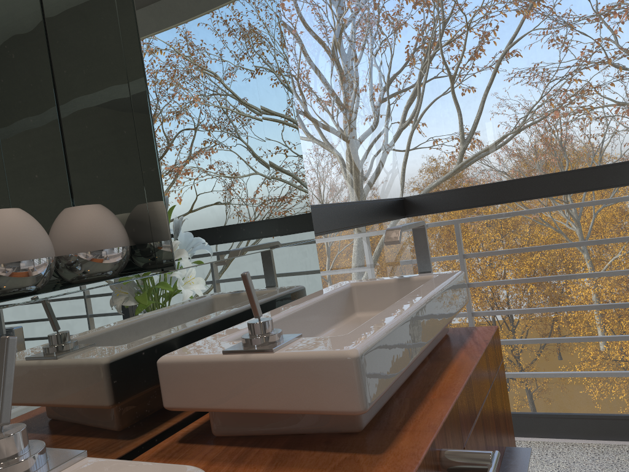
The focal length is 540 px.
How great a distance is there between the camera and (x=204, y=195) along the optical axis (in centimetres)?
110

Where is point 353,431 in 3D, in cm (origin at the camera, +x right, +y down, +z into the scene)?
(6, 30, 82)

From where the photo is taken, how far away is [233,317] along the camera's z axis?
1.16 m

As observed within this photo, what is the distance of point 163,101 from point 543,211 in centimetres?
563

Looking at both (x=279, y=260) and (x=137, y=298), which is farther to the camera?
(x=279, y=260)

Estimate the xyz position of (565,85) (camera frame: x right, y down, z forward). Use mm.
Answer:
(1853, -1069, 4022)

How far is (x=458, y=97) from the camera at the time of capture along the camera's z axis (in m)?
4.54

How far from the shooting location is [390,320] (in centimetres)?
88

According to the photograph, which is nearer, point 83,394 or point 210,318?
point 83,394

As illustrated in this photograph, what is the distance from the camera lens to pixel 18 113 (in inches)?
39.9

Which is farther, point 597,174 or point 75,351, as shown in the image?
point 597,174

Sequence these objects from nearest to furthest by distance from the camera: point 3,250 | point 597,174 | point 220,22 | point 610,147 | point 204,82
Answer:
point 3,250
point 204,82
point 220,22
point 597,174
point 610,147

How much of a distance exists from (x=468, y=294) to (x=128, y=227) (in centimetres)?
609

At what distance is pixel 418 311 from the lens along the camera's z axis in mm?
979

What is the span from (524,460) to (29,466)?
1.03 m

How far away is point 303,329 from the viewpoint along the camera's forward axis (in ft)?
3.89

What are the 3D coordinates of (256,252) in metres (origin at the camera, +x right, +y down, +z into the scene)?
(-0.14, 0.05, 1.27)

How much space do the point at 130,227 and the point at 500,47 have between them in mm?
4091

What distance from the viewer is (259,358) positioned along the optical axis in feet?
2.56

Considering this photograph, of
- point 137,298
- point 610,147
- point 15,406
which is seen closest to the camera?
point 15,406

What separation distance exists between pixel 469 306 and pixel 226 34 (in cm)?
565

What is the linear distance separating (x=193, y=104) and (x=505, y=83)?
12.4 ft

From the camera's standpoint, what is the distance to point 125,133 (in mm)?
1021
